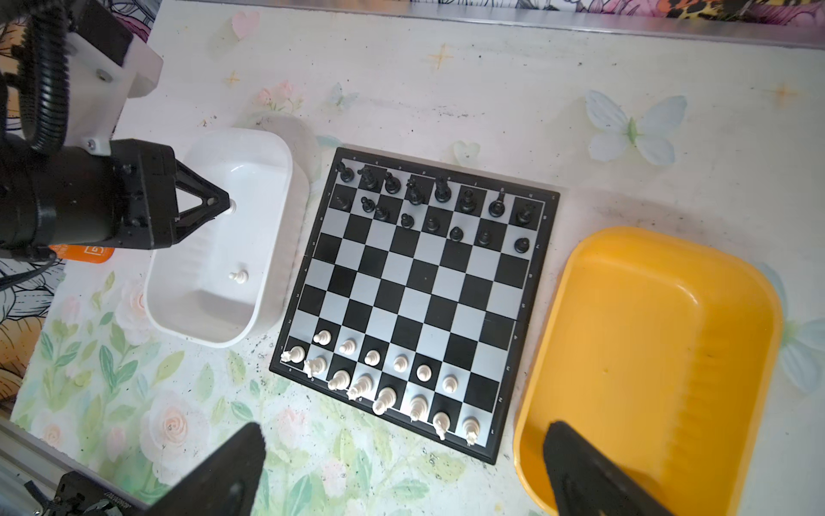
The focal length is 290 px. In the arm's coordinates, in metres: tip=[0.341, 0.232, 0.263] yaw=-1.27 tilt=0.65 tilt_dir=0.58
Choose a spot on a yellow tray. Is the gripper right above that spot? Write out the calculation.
Yellow tray: pixel (647, 357)
Where the gripper would land: (445, 353)
Error right in the picture ≈ 0.207 m
Error up in the picture ≈ -0.002 m
Picture right, in the arm's axes = (cos(yaw), sin(yaw)) = (cos(-1.27), sin(-1.27)) = (0.296, -0.955)
Picture up, in the arm's axes = (-sin(yaw), cos(yaw)) = (0.955, 0.296)
Move = error right × picture right + error up × picture up = 0.207 × (0.296, -0.955) + (-0.002) × (0.955, 0.296) = (0.059, -0.198) m
New position = tip + move = (0.341, 0.232) + (0.059, -0.198) = (0.400, 0.034) m
Length of the move = √(0.059² + (-0.198)²) = 0.207 m
Lined up (within 0.02 m)? 0.207 ≥ 0.02, so no
